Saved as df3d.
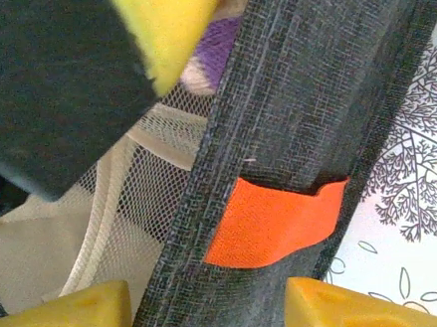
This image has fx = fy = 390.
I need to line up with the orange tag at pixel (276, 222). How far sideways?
Right by 1.6 centimeters

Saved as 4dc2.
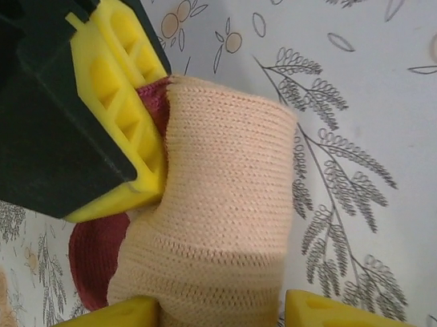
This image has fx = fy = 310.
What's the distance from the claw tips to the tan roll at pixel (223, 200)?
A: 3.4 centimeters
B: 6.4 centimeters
A

